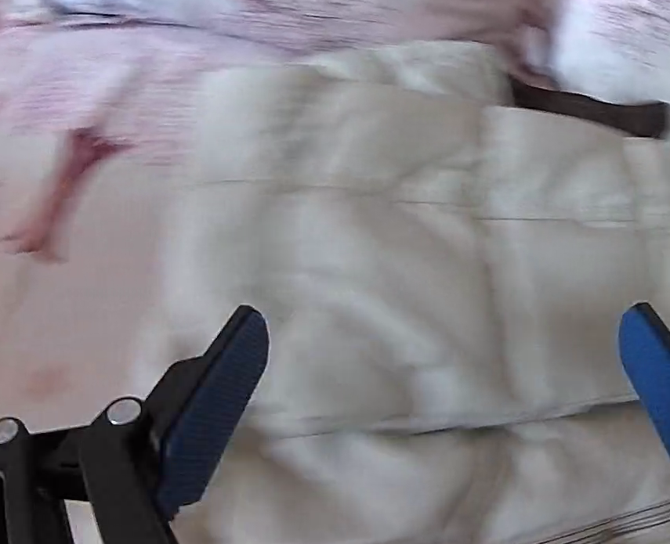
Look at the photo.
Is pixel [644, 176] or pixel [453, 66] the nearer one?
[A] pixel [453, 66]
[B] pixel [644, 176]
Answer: B
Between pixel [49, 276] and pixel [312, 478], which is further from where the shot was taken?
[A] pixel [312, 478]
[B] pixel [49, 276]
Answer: B
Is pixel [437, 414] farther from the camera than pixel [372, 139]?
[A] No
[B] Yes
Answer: A
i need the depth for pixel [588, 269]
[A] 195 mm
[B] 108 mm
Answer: A
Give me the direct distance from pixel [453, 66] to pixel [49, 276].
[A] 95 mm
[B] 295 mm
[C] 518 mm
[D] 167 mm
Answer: B
